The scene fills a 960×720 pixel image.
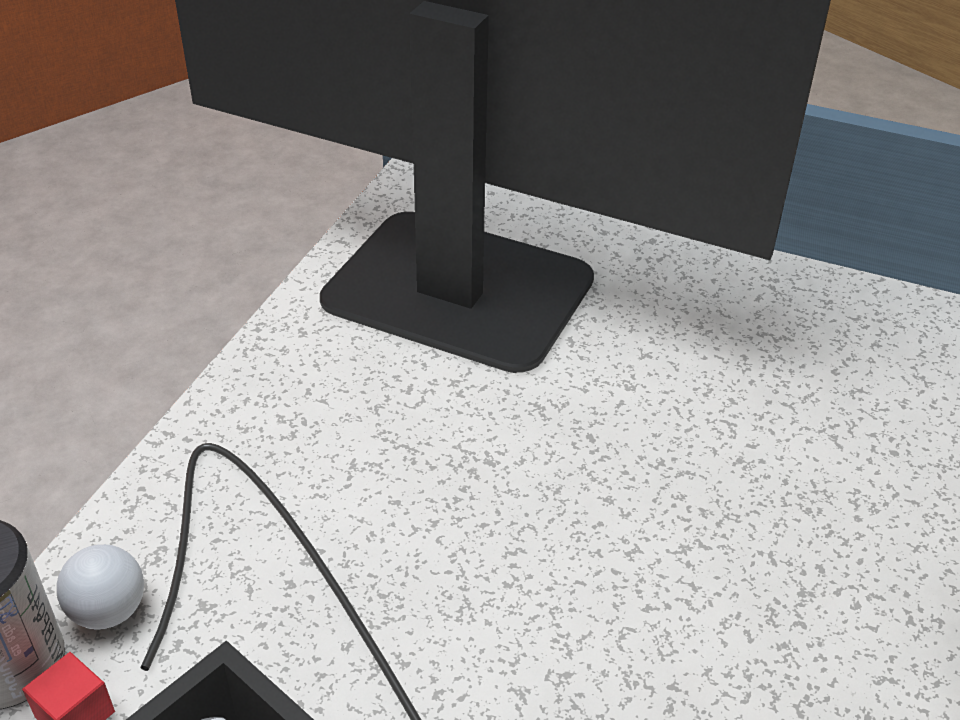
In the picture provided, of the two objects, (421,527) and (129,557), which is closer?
(129,557)

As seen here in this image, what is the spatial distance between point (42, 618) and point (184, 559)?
0.401 ft

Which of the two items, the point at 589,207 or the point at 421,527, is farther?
the point at 589,207

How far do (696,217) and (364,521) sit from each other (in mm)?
350

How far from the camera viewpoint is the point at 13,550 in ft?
2.305

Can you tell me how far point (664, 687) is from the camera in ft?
2.506

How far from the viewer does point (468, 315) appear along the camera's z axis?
40.64 inches

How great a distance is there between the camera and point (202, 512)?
0.870m

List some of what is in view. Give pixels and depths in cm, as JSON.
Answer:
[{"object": "cube", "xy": [69, 693], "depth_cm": 71.4}, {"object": "monitor", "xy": [525, 122], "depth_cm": 92.3}]

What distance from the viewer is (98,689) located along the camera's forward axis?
2.359ft

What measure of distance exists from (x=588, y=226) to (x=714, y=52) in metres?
0.352

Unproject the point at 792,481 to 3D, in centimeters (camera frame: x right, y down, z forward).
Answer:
(24.5, 9.5, 90.2)

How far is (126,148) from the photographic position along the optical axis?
2.868 meters

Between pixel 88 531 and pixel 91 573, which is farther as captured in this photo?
pixel 88 531

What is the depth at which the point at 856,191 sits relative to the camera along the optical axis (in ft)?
3.467

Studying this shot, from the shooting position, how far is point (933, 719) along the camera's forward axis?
74.9 centimetres

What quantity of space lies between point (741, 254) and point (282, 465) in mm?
499

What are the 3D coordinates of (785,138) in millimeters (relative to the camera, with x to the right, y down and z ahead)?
(221, -160, 834)
